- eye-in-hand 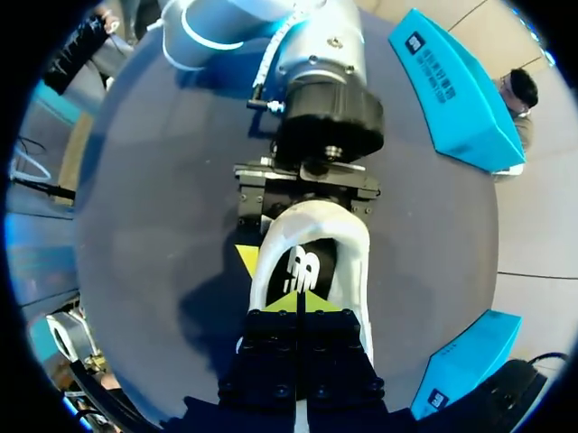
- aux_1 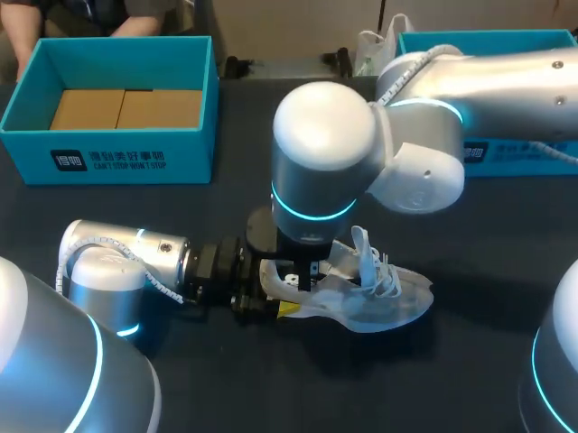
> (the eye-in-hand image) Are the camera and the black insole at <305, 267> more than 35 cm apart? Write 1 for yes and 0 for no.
0
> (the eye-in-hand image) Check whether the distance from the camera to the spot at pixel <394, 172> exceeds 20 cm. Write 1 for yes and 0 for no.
1
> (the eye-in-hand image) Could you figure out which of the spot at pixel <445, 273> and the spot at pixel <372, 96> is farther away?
spot at pixel <445, 273>
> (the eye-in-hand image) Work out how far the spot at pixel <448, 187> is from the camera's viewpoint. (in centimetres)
26.9
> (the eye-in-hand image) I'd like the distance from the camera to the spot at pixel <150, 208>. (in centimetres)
17.5
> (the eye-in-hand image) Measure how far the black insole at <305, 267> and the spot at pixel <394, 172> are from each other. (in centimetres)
18.8
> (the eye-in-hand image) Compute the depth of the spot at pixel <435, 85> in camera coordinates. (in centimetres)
21.7
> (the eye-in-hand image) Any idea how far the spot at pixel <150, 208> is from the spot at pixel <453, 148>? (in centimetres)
46.8
